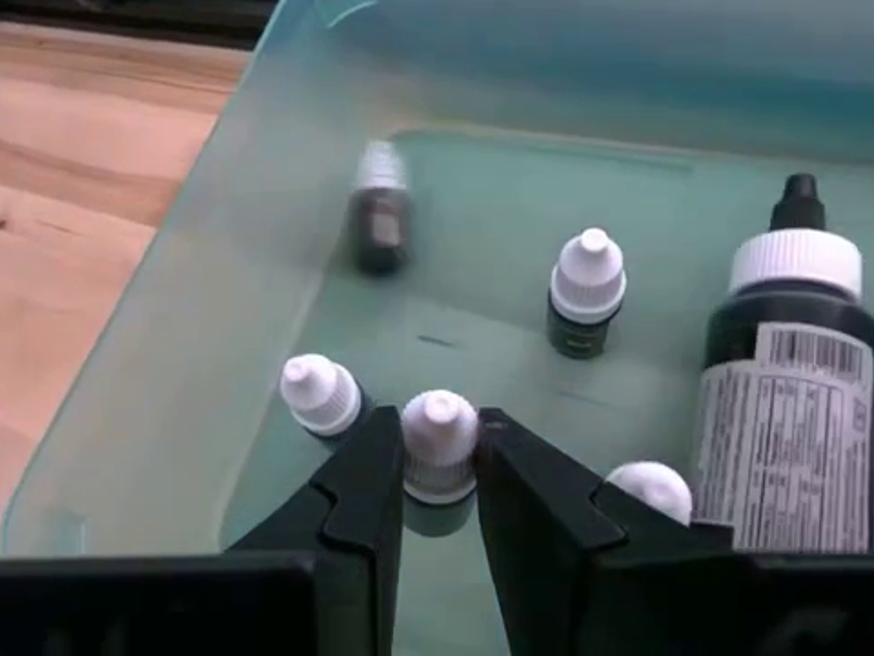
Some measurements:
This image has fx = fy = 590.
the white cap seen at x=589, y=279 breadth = 16 millimeters.
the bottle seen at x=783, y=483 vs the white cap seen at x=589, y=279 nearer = The bottle.
